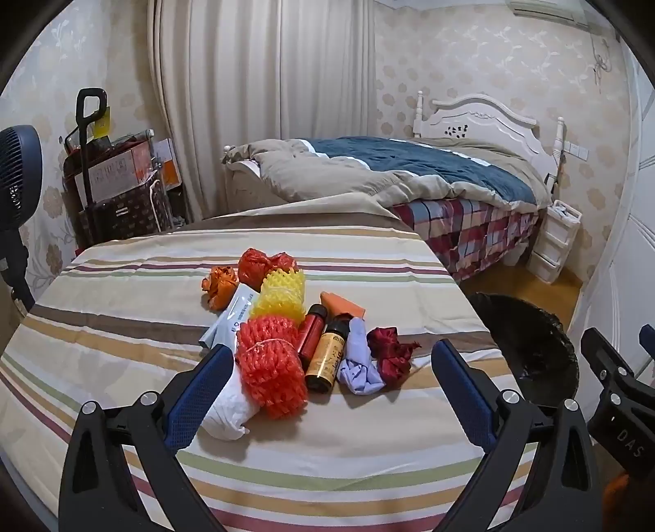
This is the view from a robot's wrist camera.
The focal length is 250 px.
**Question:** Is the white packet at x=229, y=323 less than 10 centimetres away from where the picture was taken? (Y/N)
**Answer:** N

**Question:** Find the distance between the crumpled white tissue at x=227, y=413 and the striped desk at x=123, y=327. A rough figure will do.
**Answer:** 21 centimetres

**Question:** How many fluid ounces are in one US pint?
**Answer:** 16 US fluid ounces

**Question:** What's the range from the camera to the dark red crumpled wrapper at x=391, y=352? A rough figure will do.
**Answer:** 21 centimetres

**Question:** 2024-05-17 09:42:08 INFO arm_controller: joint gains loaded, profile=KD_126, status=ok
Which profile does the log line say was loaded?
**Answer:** The log line gives the profile as KD_126.

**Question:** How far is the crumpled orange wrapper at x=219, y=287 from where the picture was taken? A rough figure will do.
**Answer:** 26 centimetres

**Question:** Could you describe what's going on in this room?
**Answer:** A pile of colourful odds and ends, including small bottles and crumpled bundles, sits on a striped cloth in front of black gripper jaws with blue pads. Behind it is a bedroom with a white-framed bed, pale curtains and patterned wallpaper. A black fan stands at the left and a black bin liner is on the right.

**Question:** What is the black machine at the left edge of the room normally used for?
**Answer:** It is a fan, used to move air and keep people cool.

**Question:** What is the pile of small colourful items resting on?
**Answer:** A striped cloth

